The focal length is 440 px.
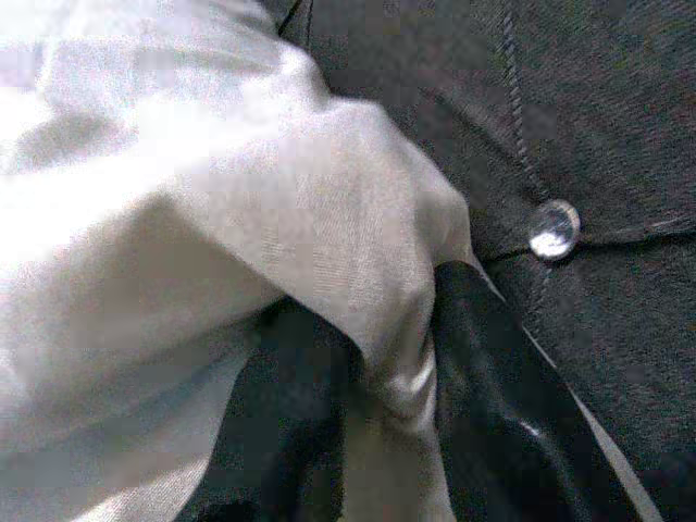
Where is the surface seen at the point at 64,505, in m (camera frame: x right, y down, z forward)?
(-0.050, 0.043, 0.078)

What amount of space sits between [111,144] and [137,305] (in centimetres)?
3.5

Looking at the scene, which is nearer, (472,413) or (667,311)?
(472,413)

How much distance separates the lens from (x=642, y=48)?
11.4cm

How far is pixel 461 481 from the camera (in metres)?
0.066

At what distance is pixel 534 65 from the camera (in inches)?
5.61

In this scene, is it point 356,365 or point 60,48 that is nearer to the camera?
point 356,365

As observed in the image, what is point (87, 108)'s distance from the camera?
8.9cm

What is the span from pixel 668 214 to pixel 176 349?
0.123 meters

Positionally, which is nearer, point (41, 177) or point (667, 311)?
point (41, 177)

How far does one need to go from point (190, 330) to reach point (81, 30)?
3.29 inches

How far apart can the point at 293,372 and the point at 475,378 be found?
0.085 feet

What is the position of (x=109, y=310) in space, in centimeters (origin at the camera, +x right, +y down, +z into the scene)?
(-3.5, 0.8, 6.5)

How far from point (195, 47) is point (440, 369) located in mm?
98

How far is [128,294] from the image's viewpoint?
0.065 meters

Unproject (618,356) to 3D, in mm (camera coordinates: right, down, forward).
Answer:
(81, 30, 132)

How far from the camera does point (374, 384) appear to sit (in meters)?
0.073

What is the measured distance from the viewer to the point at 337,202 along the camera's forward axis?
6.9 centimetres

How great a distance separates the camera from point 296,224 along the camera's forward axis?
67 millimetres

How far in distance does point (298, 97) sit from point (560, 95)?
8.5cm

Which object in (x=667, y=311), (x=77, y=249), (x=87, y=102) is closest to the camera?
(x=77, y=249)

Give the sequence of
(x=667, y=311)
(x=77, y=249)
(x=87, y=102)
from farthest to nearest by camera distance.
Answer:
1. (x=667, y=311)
2. (x=87, y=102)
3. (x=77, y=249)

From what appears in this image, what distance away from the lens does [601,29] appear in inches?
4.82
